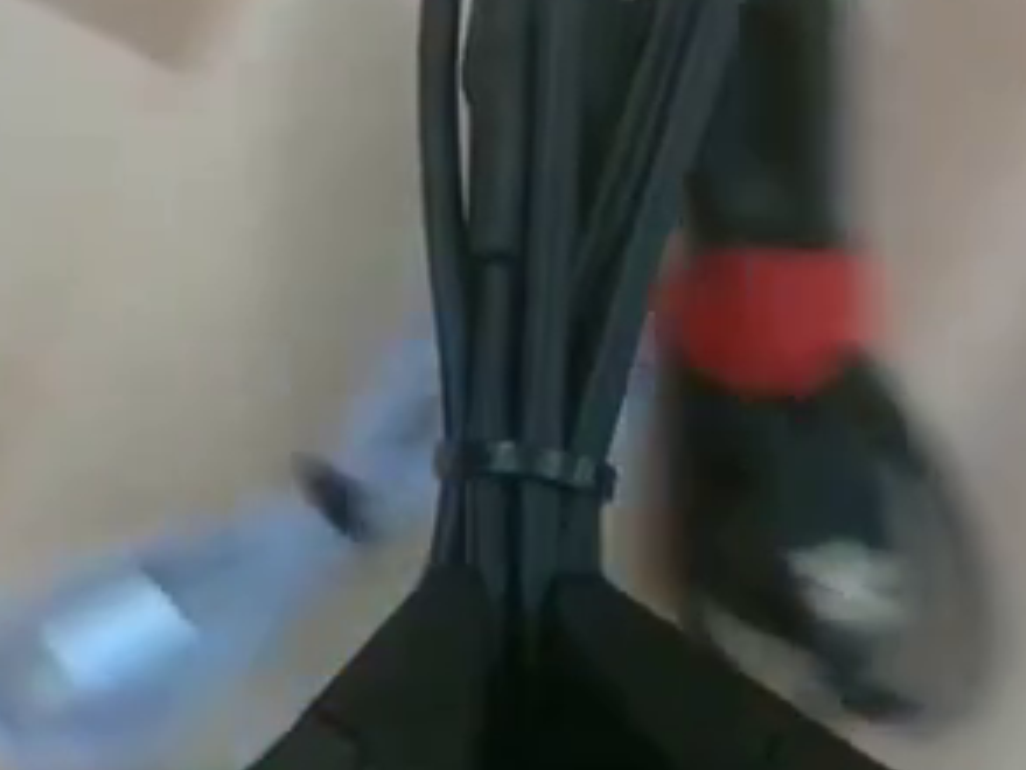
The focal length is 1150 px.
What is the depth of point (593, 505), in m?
0.11
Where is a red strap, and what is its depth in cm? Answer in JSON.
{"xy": [765, 306], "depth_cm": 15.5}
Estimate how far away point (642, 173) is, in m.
0.12
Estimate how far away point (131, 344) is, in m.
0.17
